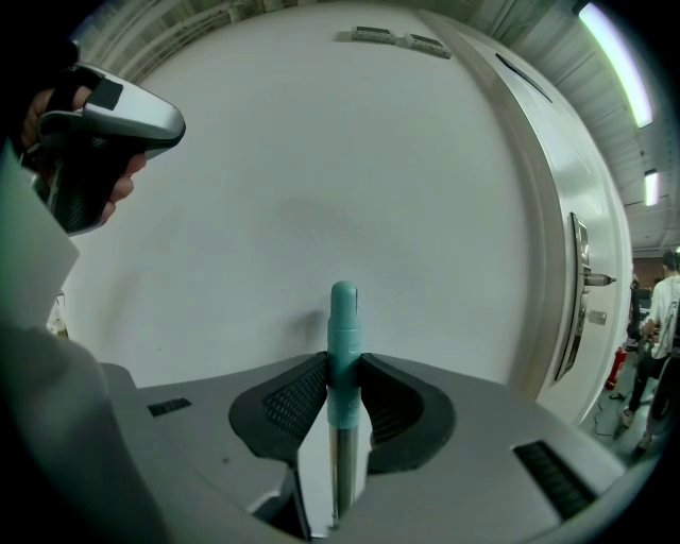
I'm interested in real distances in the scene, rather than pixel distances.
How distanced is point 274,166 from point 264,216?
0.165ft

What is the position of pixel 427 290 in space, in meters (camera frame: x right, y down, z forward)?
(0.072, 0.015, 0.128)

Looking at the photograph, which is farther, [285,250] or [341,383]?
[285,250]

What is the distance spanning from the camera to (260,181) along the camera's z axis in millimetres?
127

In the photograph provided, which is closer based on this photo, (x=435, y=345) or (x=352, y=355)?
(x=352, y=355)

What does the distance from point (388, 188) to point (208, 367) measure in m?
0.25

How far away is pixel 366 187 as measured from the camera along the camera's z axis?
0.418ft

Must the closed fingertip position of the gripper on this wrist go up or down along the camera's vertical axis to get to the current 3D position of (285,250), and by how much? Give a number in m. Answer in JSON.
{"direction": "up", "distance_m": 0.072}

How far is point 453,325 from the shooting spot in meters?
0.13

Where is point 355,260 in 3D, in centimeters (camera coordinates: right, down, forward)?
(0.9, -1.0, 12.8)

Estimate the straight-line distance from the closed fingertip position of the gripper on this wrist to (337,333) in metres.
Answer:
0.02

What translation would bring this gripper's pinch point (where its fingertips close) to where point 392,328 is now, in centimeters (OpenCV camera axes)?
(4.8, -0.7, 2.1)

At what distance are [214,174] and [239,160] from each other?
0.03m

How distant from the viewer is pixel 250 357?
125 millimetres

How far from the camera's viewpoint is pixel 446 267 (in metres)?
0.13

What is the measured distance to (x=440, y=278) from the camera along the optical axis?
0.13m

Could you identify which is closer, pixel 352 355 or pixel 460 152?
pixel 352 355

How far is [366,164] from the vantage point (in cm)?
12.7

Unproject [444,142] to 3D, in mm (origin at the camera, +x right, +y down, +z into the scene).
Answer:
(108, -140, 127)

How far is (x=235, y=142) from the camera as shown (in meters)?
0.13

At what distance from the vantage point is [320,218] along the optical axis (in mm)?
128

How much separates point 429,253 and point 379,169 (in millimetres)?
86

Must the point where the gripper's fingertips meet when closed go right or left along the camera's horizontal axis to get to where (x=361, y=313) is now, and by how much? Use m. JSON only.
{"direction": "right", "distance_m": 0.021}

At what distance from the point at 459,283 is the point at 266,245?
17.5cm

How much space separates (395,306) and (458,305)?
0.206 ft
